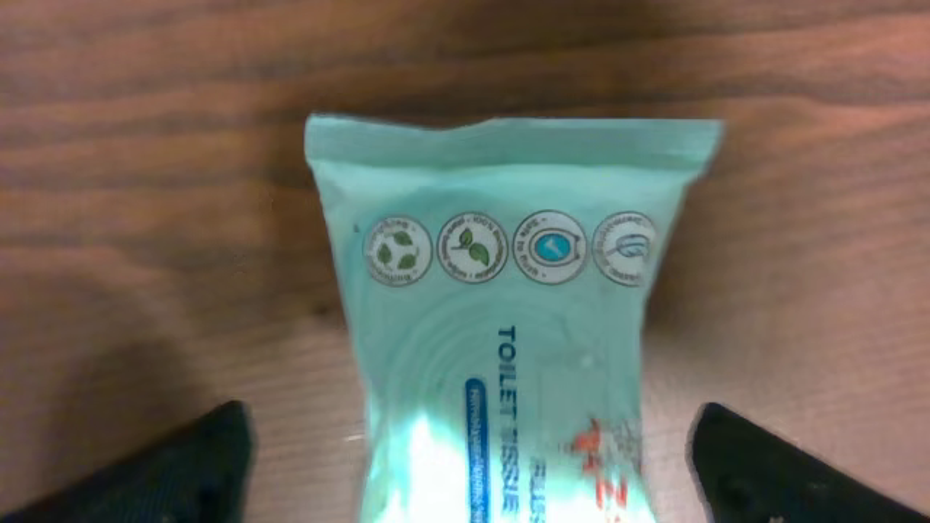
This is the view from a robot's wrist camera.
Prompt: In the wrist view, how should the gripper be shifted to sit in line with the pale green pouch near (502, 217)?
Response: Right: 0.7 centimeters / up: 4.2 centimeters.

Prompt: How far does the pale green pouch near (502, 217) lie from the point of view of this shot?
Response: 8.6 centimeters.

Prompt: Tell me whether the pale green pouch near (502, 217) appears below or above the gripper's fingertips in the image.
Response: Above.

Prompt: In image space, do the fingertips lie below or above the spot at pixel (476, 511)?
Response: Above.

